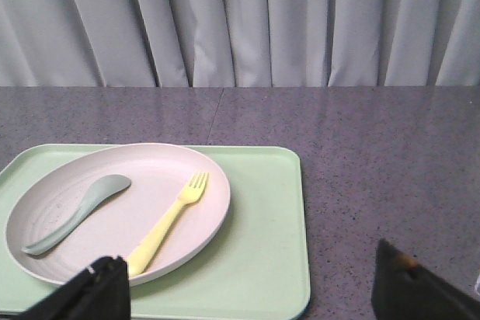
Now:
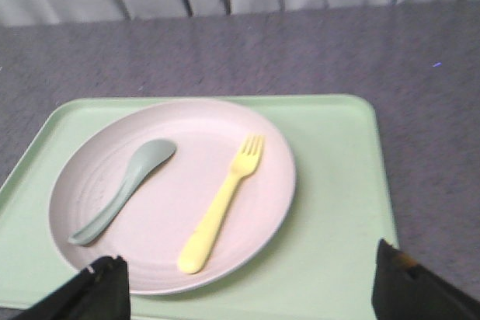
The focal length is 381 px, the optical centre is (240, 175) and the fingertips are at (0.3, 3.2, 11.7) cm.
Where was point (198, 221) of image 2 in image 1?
[143, 236]
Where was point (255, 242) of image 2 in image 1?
[190, 250]
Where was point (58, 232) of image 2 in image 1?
[13, 244]
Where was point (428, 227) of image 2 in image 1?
[335, 243]
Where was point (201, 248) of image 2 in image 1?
[143, 257]
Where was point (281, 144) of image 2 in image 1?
[222, 180]
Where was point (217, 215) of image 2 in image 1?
[161, 232]
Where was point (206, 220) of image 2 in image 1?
[151, 236]
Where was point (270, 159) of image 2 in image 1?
[212, 191]
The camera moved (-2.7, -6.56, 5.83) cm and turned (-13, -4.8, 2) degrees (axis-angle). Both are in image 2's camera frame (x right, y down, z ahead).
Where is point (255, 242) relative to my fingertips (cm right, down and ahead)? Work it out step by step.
Same point in image 1: (190, 250)
Lens distortion: small
Without the rotation = (190, 250) rotated by (13, 4.8, -2) degrees = (224, 163)
Shift in y = 163 - 242 = -79 px
Pixels from centre = 163 - 175 = -12 px
Depth = (focal length * move down - pixels from centre * move ahead) / shift = (381 * (-6.56) - (-12) * 5.83) / (-79) = (-2499.36 - (-69.96)) / (-79) = -2429.4 / (-79) = 30.8 cm
Right of the camera = (x - centre x) * depth / focal length = (255 - 240) * 30.8 / 381 = 1.2 cm
Down from the camera = (y - centre y) * depth / focal length = (242 - 175) * 30.8 / 381 = 5.4 cm
Offset = (right, down, depth) - fingertips = (1.2, 5.4, 30.8) - (0.3, 3.2, 11.7) = (0.9, 2.2, 19.1) cm
Would the fingertips close on that exact spot? no
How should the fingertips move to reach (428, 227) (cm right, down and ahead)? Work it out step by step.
Same point in image 1: (335, 243)
Lens distortion: small
Without the rotation = (335, 243) rotated by (13, 4.8, -2) degrees = (369, 152)
Shift in y = 152 - 227 = -75 px
Pixels from centre = 152 - 175 = -23 px
Depth = (focal length * move down - pixels from centre * move ahead) / shift = (381 * (-6.56) - (-23) * 5.83) / (-75) = (-2499.36 - (-134.09)) / (-75) = -2365.27 / (-75) = 31.5 cm
Right of the camera: about 15.4 cm
Down from the camera: about 4.3 cm
Offset = (right, down, depth) - fingertips = (15.4, 4.3, 31.5) - (0.3, 3.2, 11.7) = (15.1, 1.1, 19.8) cm
Would the fingertips close on that exact spot? no
